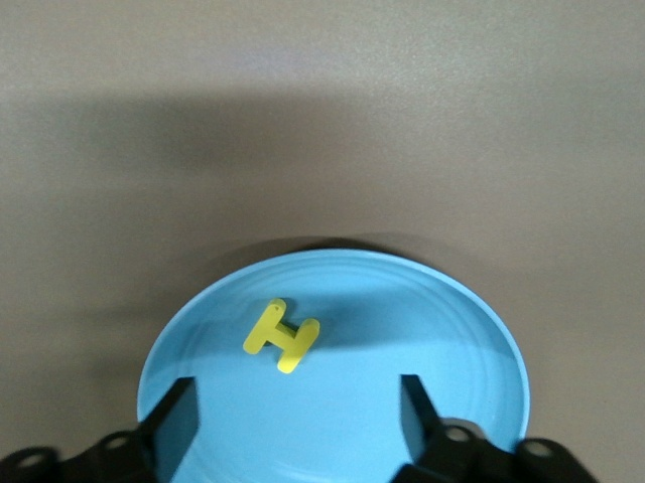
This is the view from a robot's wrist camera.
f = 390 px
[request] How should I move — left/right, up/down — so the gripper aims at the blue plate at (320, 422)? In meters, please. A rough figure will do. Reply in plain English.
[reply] To point right at the blue plate at (320, 422), I need to shift 0.01 metres to the right and 0.05 metres down.
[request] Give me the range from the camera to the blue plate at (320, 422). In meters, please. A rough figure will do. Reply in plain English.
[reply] The camera is separated from the blue plate at (320, 422) by 0.22 metres.
